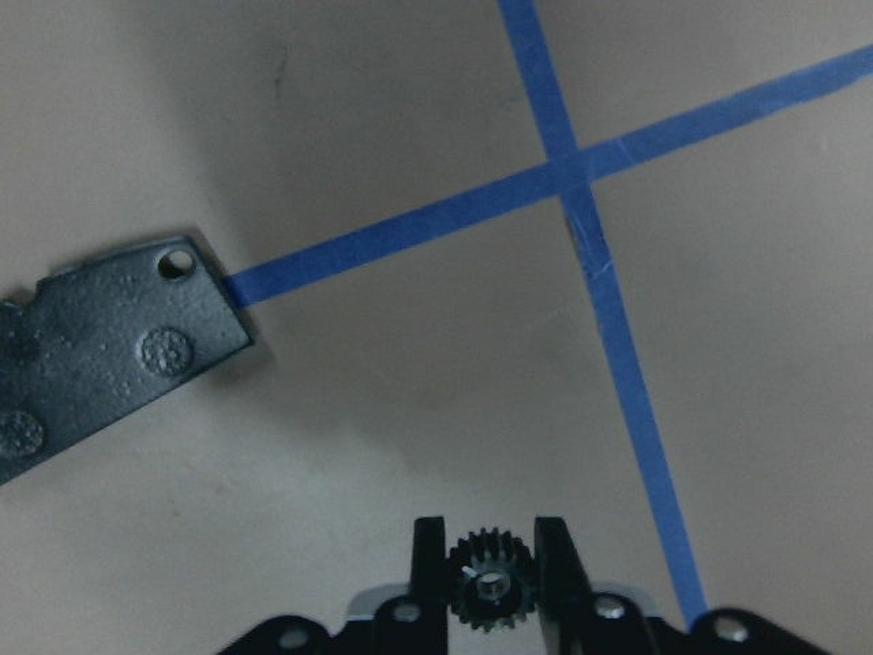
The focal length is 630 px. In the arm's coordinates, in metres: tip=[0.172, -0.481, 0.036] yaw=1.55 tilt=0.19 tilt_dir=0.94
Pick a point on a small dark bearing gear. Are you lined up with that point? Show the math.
Small dark bearing gear: pixel (491, 601)
Going straight down, the gripper lands at: (489, 556)
Error right in the picture: about -0.001 m
Error up in the picture: about -0.008 m
Picture right, in the arm's axes = (cos(yaw), sin(yaw)) = (cos(1.55), sin(1.55)) = (0.021, 1.000)
Picture up, in the arm's axes = (-sin(yaw), cos(yaw)) = (-1.000, 0.021)
Move = error right * picture right + error up * picture up = -0.001 * (0.021, 1.000) + (-0.008) * (-1.000, 0.021) = (0.008, -0.001) m
Target = tip + move = (0.172, -0.481) + (0.008, -0.001) = (0.180, -0.482) m
Distance to move = sqrt(0.008^2 + (-0.001)^2) = 0.008 m
Lined up (within 0.02 m)? 0.008 < 0.02, so yes
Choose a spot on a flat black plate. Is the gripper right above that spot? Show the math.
Flat black plate: pixel (109, 350)
Going straight down, the gripper lands at: (489, 556)
Error right in the picture: about -0.095 m
Error up in the picture: about 0.051 m
Picture right, in the arm's axes = (cos(yaw), sin(yaw)) = (cos(1.55), sin(1.55)) = (0.021, 1.000)
Picture up, in the arm's axes = (-sin(yaw), cos(yaw)) = (-1.000, 0.021)
Move = error right * picture right + error up * picture up = -0.095 * (0.021, 1.000) + 0.051 * (-1.000, 0.021) = (-0.053, -0.094) m
Target = tip + move = (0.172, -0.481) + (-0.053, -0.094) = (0.119, -0.575) m
Distance to move = sqrt((-0.053)^2 + (-0.094)^2) = 0.108 m
Lined up (within 0.02 m)? 0.108 >= 0.02, so no
